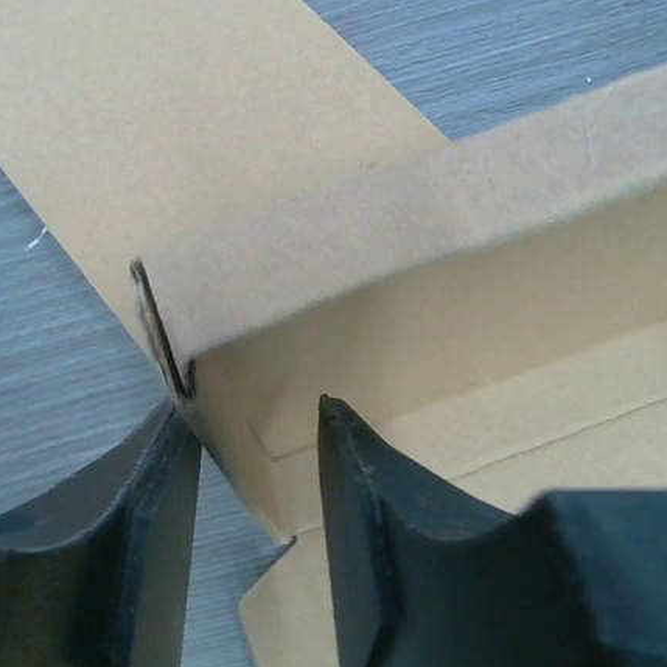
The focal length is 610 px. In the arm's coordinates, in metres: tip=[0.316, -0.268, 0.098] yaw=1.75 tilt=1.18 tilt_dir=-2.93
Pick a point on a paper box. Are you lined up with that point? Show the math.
Paper box: pixel (527, 296)
Where the gripper would land, going straight down: (270, 438)
Offset right in the image ≈ 0.072 m
Offset up in the image ≈ 0.033 m
Image right, in the arm's axes = (cos(yaw), sin(yaw)) = (cos(1.75), sin(1.75)) = (-0.178, 0.984)
Image up, in the arm's axes = (-sin(yaw), cos(yaw)) = (-0.984, -0.178)
Move = offset right × image right + offset up × image up = 0.072 × (-0.178, 0.984) + 0.033 × (-0.984, -0.178) = (-0.045, 0.065) m
Goal = tip + move = (0.316, -0.268) + (-0.045, 0.065) = (0.271, -0.203) m
Distance to move = √((-0.045)² + 0.065²) = 0.079 m
Lined up (within 0.02 m)? 0.079 ≥ 0.02, so no
